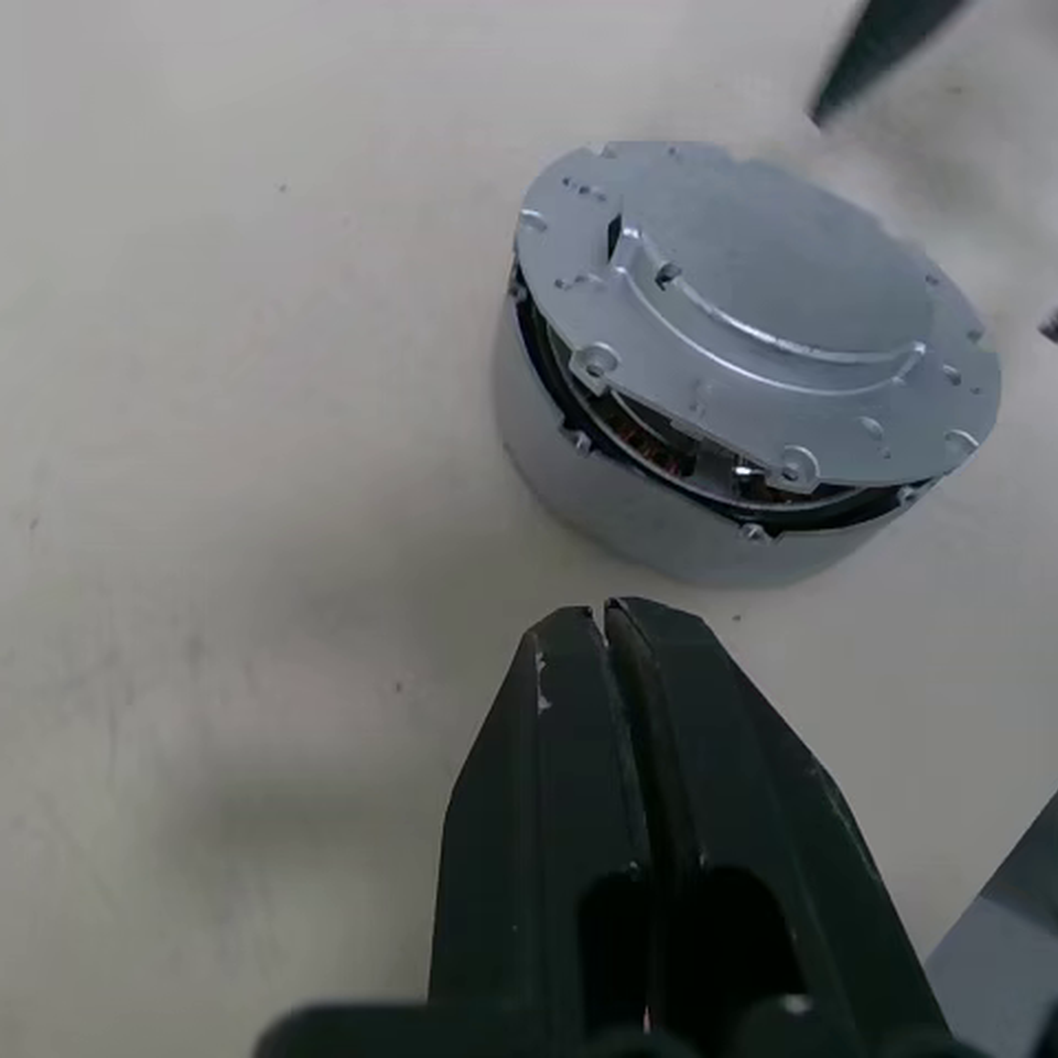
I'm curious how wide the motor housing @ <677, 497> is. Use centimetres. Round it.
8 centimetres
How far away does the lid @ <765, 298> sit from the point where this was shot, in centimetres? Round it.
14 centimetres
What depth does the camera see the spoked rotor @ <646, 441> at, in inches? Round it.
6 inches
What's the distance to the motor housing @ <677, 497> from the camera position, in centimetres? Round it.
14 centimetres
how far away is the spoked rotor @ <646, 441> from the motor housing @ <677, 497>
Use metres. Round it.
0.01 metres
